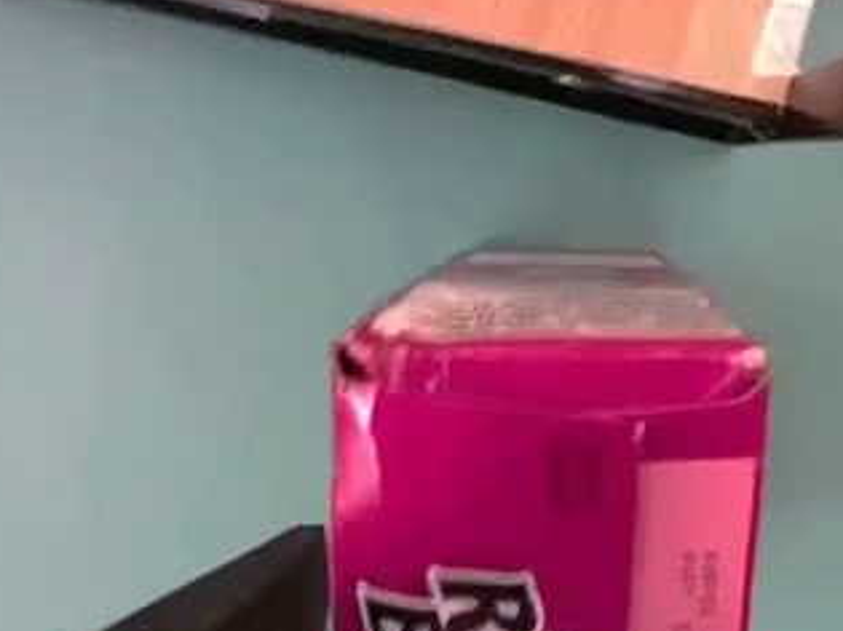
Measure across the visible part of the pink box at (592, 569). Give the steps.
Real size ≈ 3.8 cm
Opposite edges: (332, 565), (749, 572)
Size in pixels = √((749 - 332)² + (572 - 565)²) = 417 px
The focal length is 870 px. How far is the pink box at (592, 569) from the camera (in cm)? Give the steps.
Distance = focal length × real size / size in pixels = 870 × 3.8 / 417 = 7.9 cm
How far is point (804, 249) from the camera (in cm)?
18.3
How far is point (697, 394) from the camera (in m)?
0.07
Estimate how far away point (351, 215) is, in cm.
19.2
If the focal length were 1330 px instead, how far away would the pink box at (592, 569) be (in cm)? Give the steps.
Distance = focal length × real size / size in pixels = 1330 × 3.8 / 417 = 12.1 cm
